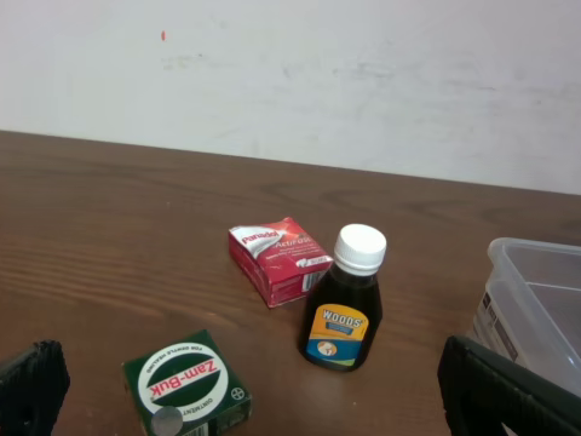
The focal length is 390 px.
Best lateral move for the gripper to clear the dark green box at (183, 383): right.
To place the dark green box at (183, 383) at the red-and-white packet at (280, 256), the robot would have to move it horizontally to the right in the image.
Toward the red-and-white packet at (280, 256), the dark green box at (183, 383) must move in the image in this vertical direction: up.
